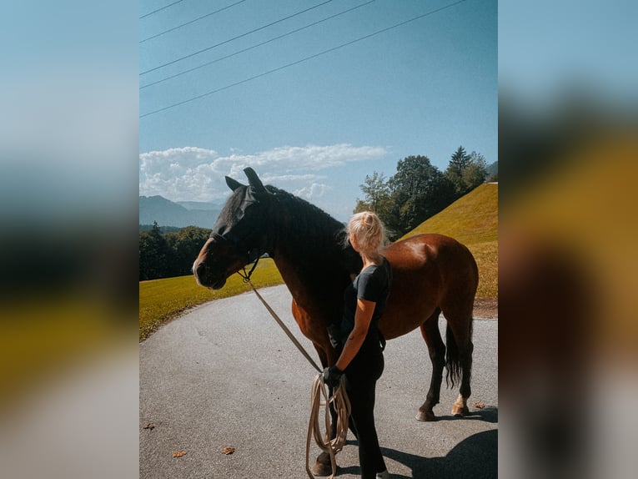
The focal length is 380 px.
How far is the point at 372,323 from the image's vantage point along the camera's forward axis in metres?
1.88

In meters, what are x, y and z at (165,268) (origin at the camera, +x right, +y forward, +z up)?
(-1.32, 3.30, -0.25)

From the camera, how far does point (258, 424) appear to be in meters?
2.83

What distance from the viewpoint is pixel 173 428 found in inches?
112

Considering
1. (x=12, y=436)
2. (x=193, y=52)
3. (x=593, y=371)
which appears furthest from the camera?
(x=193, y=52)

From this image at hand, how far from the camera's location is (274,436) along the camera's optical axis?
2734 millimetres

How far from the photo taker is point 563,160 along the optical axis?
1.14 meters

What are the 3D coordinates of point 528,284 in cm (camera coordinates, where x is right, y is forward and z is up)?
(67, 123, -14)

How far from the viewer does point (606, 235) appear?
3.49ft

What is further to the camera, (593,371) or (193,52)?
(193,52)

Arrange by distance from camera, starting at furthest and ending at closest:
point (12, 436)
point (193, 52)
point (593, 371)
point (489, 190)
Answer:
point (193, 52) → point (489, 190) → point (12, 436) → point (593, 371)

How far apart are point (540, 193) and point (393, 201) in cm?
174

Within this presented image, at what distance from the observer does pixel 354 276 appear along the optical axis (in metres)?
2.22

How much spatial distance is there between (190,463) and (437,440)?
1.66m

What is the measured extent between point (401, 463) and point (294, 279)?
55.0 inches

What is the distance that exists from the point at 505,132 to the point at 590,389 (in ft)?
2.69

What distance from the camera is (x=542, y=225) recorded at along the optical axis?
117 centimetres

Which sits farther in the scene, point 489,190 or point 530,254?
point 489,190

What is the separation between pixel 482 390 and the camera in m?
2.95

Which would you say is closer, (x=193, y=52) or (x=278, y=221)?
(x=278, y=221)

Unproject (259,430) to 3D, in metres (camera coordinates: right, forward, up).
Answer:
(-0.43, 2.78, -1.38)

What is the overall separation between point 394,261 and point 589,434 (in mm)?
1434

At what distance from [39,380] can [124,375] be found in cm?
48
